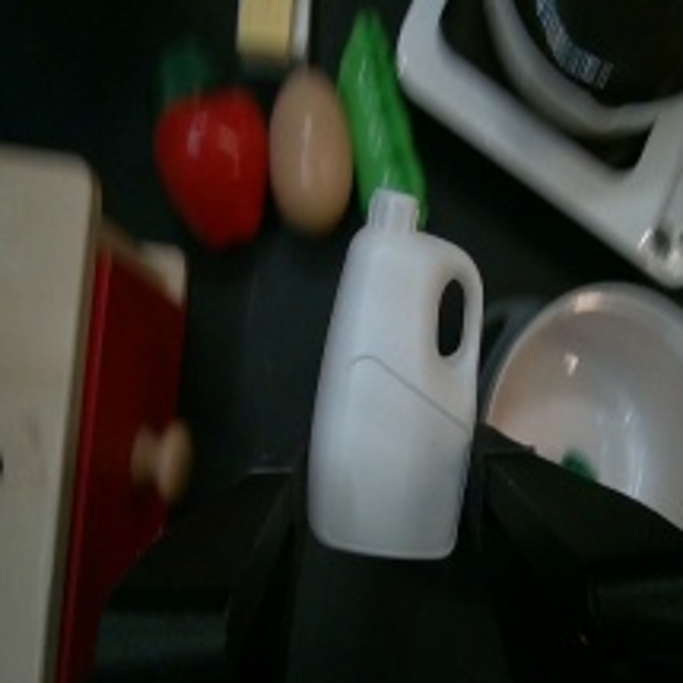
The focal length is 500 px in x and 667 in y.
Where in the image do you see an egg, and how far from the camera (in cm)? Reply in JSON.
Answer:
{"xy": [309, 150], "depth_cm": 22.4}

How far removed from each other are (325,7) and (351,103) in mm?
49

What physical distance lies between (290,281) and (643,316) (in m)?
0.166

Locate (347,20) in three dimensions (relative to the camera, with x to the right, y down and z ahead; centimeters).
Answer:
(0.3, -12.2, 25.6)

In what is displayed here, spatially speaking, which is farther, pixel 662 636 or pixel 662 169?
pixel 662 169

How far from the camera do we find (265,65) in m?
0.250

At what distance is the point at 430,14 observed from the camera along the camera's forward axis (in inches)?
9.28

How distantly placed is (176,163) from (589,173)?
0.611 ft

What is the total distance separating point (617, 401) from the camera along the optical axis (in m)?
0.241

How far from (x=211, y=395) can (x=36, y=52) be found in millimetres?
158

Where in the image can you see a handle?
(474, 306)

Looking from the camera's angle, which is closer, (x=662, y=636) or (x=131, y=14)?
(x=662, y=636)

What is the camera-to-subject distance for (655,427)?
236 millimetres

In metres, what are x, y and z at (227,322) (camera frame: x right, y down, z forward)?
(-0.057, -0.007, 0.250)

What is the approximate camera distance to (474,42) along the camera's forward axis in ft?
0.763

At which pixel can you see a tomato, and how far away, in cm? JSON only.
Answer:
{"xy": [214, 157], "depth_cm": 21.9}

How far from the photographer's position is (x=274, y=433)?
247 mm

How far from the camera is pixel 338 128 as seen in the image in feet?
0.753

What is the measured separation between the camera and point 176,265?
0.247 metres
